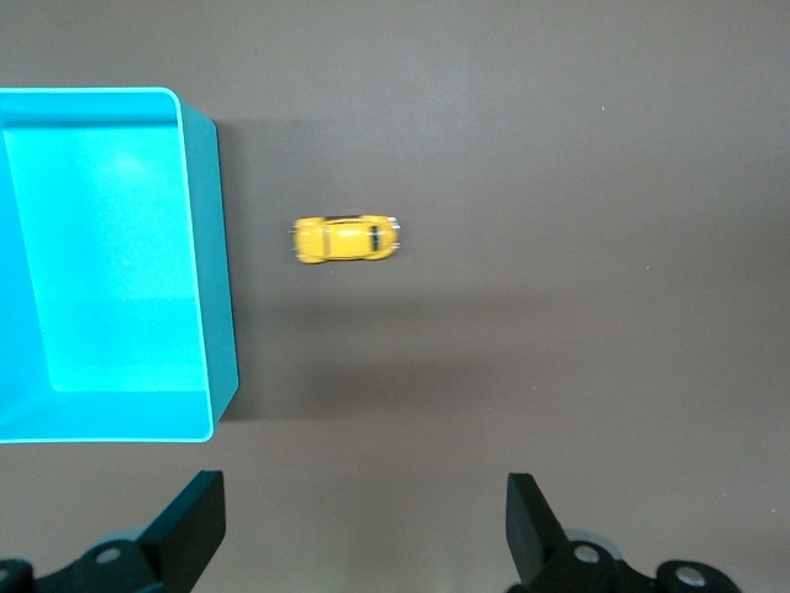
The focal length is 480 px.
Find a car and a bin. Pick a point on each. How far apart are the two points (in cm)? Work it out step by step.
Car: at (345, 239), depth: about 47.6 cm
Bin: at (209, 246), depth: about 46.0 cm
Difference in the image plane: about 13.0 cm
Depth difference = 47.6 - 46.0 = 1.6 cm
Total distance = sqrt(difference in the image plane^2 + depth difference^2) = sqrt(13.0^2 + 1.6^2) = 13.1 cm
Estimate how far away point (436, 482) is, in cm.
58.5
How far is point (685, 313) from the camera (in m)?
0.531
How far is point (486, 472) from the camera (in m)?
0.581
